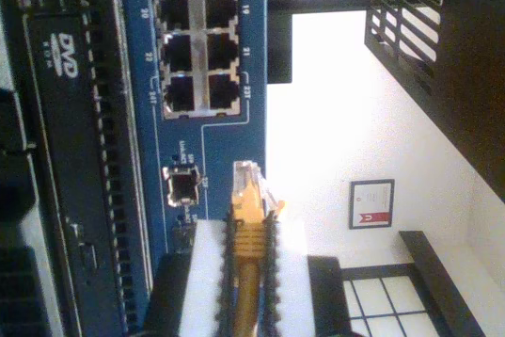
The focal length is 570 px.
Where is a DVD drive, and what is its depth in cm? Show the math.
Position in the image: (65, 55)
Edge pixels: (52, 175), (100, 166)
Size in pixels = sqrt((100 - 52)^2 + (175 - 166)^2) = 49 px
True size ≈ 1.5 cm
Depth = focal length * true size / size in pixels = 570 * 1.5 / 49 = 17.4 cm
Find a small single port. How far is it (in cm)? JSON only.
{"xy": [180, 187], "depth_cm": 20.3}
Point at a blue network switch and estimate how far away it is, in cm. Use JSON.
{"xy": [229, 8], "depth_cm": 17.9}
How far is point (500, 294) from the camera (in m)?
3.210
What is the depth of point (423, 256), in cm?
359.8
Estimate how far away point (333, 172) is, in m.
3.372
